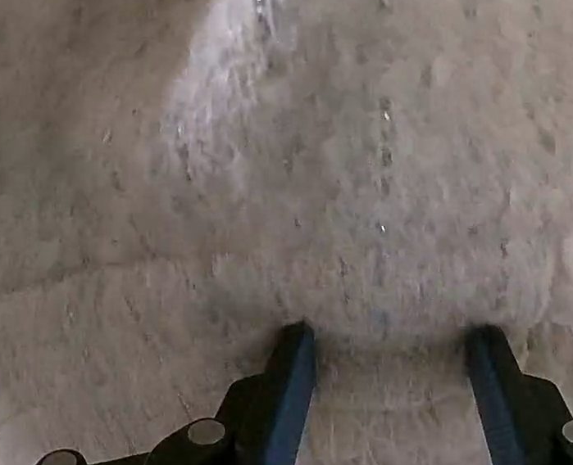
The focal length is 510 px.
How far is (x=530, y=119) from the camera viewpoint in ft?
0.331

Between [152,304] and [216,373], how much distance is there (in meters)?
0.023

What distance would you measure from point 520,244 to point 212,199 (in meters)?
0.072

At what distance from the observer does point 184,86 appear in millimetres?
111

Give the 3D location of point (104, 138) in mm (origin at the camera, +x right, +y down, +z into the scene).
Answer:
(-45, -22, 116)

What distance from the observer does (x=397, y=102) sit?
0.105 meters

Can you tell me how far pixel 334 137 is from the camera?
109mm

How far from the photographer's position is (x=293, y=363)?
0.106 metres

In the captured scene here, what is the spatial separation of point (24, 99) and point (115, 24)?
34 mm

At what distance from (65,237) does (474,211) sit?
0.337 feet

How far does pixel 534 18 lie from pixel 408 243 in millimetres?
59

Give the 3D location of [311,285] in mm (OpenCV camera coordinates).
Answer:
(6, 12, 118)

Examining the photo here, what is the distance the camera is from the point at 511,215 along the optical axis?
0.107 metres

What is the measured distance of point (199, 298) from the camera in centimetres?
12.3

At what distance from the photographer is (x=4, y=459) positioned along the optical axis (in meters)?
0.148

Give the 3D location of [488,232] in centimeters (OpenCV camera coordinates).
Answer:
(4.5, 0.0, 10.9)

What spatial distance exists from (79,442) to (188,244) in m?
0.076

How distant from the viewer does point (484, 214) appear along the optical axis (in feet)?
0.354
